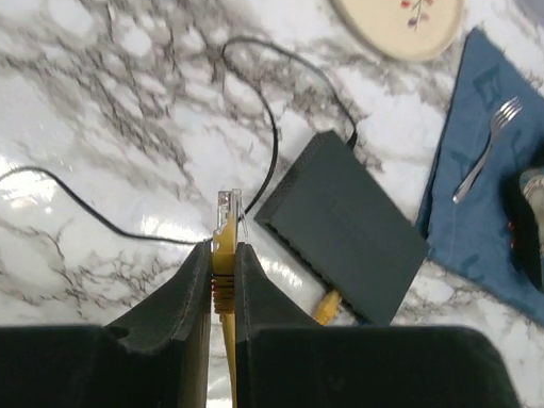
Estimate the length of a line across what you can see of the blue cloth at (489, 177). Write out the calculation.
Physical size ≈ 31.9 cm
Edges: (470, 33), (507, 303)
Size in the image = √((507 − 470)² + (303 − 33)²) = 273 px
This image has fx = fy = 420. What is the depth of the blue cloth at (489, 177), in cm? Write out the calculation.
Depth = focal length × physical size ÷ size in the image = 420 × 31.9 ÷ 273 = 49.1 cm
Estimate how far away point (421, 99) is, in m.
0.44
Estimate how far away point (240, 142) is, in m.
0.33
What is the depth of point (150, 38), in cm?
30.1
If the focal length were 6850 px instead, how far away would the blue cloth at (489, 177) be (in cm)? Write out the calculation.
Depth = focal length × physical size ÷ size in the image = 6850 × 31.9 ÷ 273 = 800.4 cm
